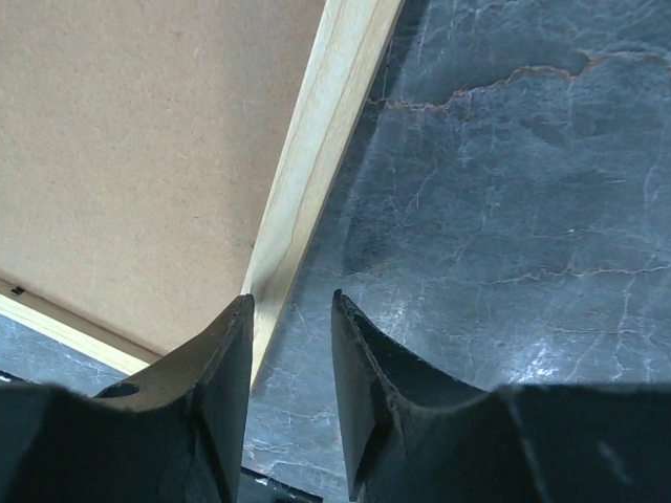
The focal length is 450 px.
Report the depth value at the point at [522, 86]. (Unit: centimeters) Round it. ~11 cm.
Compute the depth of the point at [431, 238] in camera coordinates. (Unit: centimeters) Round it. ~14 cm.
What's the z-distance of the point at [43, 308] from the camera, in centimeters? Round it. ~19 cm.
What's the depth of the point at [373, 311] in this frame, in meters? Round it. ~0.16 m.
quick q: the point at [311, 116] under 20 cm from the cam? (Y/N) Y.
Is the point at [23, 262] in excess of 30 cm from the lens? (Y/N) N.
